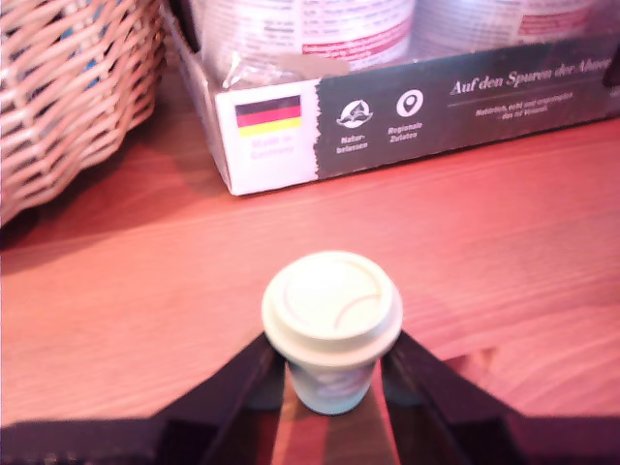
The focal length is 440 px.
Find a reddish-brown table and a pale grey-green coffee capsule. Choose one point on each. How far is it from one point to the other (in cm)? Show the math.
Reddish-brown table: pixel (504, 222), depth: about 19.3 cm
Pale grey-green coffee capsule: pixel (333, 310), depth: about 9.7 cm
Offset in the image plane: about 8.3 cm
Depth offset = 19.3 - 9.7 = 9.6 cm
Straight-line distance = sqrt(offset in the image plane^2 + depth offset^2) = sqrt(8.3^2 + 9.6^2) = 12.7 cm
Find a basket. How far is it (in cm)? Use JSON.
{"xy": [69, 98], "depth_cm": 16.7}
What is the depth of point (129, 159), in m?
0.225
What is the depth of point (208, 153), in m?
0.228
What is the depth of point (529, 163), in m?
0.222
